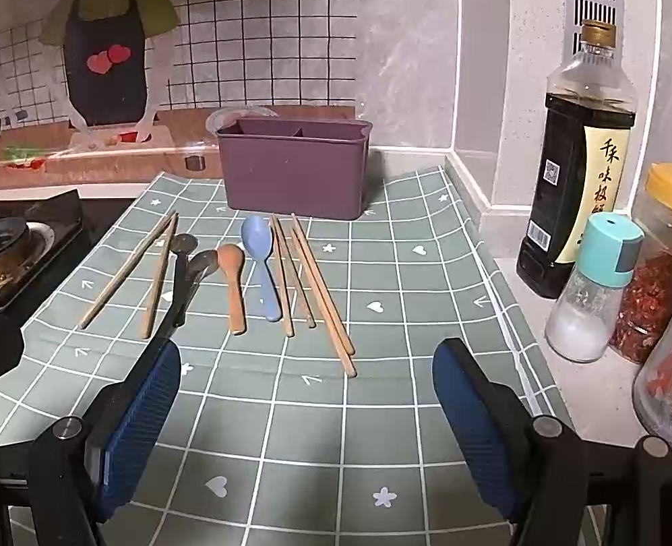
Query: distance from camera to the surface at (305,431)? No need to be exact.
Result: 26 centimetres
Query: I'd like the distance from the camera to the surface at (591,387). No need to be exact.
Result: 28 centimetres
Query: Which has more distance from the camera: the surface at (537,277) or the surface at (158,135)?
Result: The surface at (158,135)
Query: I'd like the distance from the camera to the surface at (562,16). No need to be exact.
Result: 31 centimetres
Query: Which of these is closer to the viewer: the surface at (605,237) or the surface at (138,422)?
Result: The surface at (138,422)
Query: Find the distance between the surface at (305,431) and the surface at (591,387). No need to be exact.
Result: 23 centimetres
